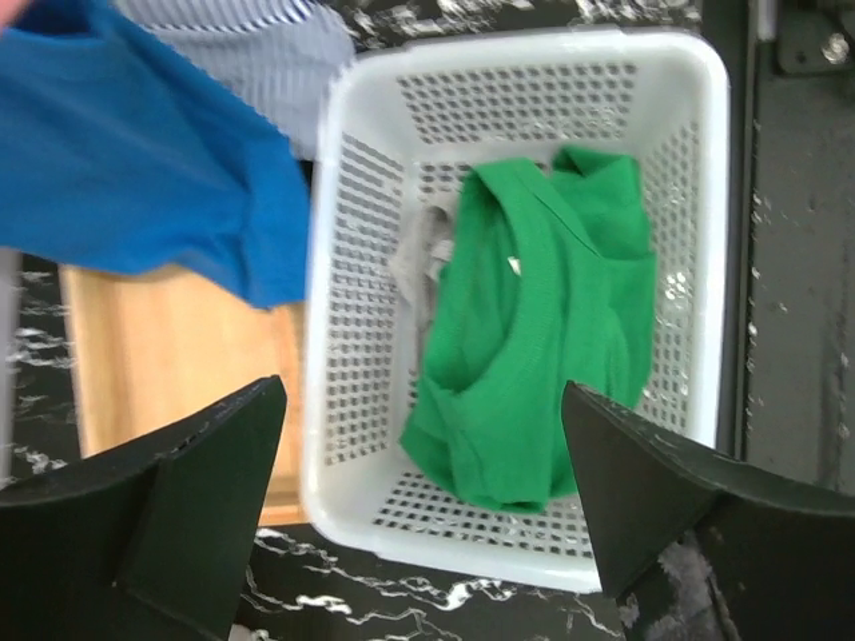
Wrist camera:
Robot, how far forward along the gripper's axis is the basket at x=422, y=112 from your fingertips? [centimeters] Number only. 30.9
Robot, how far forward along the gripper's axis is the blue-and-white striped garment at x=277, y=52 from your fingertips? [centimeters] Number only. 35.9
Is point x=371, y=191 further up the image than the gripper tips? yes
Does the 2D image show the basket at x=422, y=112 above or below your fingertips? above
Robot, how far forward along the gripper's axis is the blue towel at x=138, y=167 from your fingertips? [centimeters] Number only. 23.3
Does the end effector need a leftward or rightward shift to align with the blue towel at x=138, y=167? left
